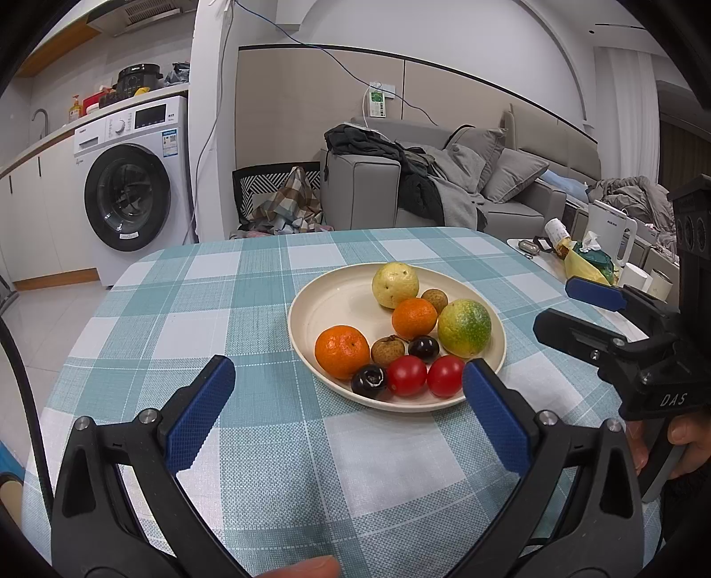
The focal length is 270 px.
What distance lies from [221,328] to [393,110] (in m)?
1.92

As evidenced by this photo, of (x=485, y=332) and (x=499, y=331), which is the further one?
(x=499, y=331)

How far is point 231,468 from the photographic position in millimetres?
125

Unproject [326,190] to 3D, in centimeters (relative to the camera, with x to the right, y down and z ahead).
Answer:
(-11.8, -49.9, 145.5)

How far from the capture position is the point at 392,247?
42.7 cm

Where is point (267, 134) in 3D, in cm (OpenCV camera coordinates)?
(-50.2, -91.9, 148.9)

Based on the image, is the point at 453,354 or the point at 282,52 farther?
the point at 282,52

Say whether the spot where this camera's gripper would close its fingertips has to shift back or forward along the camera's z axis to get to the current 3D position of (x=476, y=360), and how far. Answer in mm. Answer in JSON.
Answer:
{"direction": "back", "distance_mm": 34}

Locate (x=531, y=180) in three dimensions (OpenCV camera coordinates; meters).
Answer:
(1.130, -0.617, 1.320)

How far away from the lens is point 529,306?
11.73 inches

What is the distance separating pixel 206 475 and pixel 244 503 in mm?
29

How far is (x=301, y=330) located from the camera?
0.723 ft

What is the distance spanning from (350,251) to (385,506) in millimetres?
334

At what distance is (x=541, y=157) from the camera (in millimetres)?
2019

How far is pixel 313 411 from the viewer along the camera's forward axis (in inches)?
6.76

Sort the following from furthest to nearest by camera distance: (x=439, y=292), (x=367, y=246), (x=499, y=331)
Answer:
1. (x=367, y=246)
2. (x=439, y=292)
3. (x=499, y=331)

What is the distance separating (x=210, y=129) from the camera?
896 millimetres

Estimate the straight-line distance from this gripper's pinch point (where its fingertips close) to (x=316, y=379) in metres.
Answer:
0.08

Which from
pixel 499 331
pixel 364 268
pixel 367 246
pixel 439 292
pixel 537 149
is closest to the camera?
pixel 499 331

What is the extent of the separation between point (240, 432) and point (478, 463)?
0.16 metres

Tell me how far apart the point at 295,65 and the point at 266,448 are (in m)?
1.90

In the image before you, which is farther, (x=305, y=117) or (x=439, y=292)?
(x=305, y=117)

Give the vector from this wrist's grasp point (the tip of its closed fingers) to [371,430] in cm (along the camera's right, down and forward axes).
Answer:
(1.6, 6.3, 2.9)

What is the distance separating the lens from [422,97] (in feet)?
5.33

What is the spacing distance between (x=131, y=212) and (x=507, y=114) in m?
2.90

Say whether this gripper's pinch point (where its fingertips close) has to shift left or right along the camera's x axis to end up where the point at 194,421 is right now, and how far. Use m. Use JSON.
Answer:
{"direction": "left", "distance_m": 0.048}

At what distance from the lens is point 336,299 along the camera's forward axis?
272mm
